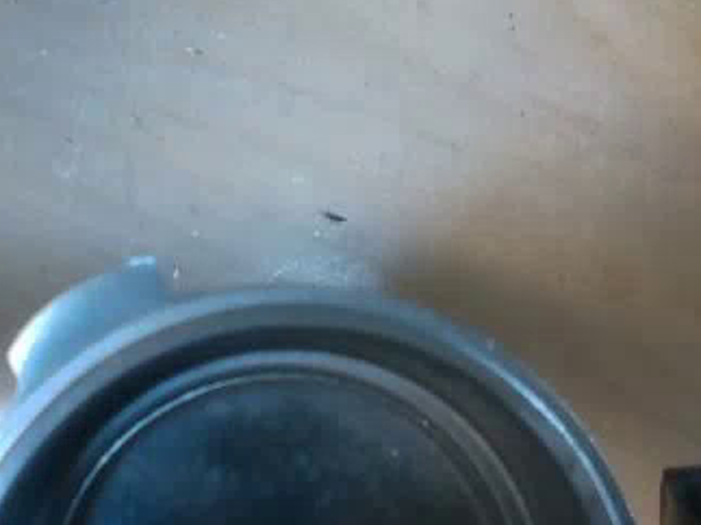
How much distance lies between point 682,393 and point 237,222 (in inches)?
3.56

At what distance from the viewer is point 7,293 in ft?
0.871

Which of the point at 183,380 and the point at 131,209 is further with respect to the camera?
the point at 131,209

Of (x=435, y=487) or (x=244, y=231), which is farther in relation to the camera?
(x=244, y=231)

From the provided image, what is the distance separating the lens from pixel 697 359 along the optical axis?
0.250 metres

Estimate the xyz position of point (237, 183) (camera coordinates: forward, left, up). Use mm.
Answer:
(260, 22, 16)

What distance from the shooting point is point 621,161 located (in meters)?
0.252

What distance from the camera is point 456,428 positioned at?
0.385 ft

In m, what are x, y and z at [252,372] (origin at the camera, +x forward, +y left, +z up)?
(0.116, 0.009, -0.010)

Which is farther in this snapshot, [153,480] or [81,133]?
[81,133]

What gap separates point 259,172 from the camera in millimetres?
260

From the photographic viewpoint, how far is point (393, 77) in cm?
25.7

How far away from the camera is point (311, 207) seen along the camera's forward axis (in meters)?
0.259

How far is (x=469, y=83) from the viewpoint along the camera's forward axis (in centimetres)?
25.5

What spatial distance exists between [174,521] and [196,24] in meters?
0.163

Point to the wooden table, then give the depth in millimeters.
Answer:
(218, 35), 261 millimeters

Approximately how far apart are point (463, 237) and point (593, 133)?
3.1 cm

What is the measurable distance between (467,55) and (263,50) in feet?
0.130
